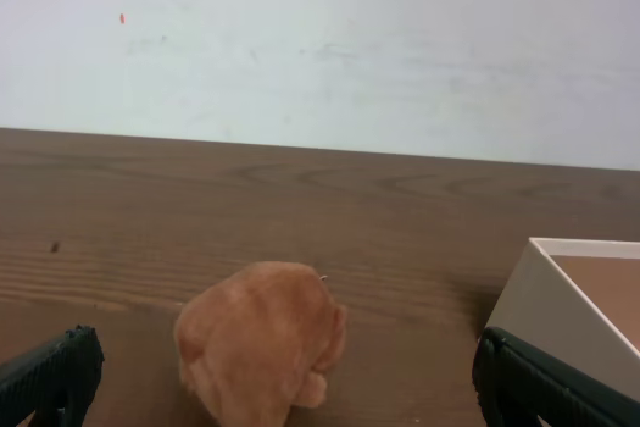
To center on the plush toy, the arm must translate left.
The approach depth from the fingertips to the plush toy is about 3.6 inches.
